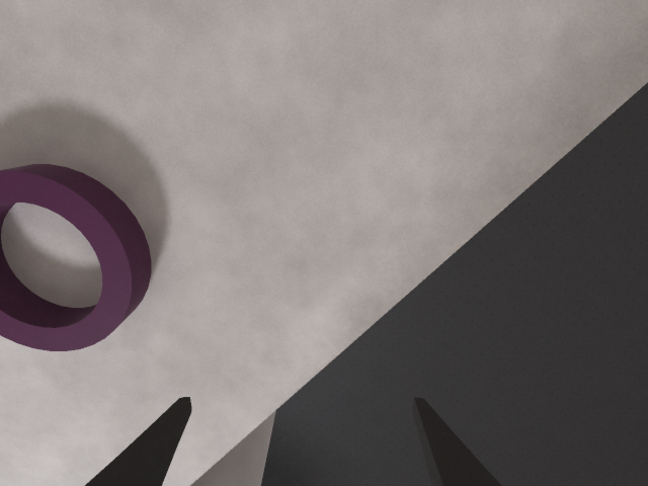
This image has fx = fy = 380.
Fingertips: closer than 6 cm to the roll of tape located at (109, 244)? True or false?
False
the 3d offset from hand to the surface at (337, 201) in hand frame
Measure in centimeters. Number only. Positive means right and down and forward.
[1.4, -3.6, 11.8]
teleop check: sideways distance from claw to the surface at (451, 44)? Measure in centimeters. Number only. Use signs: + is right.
7.0
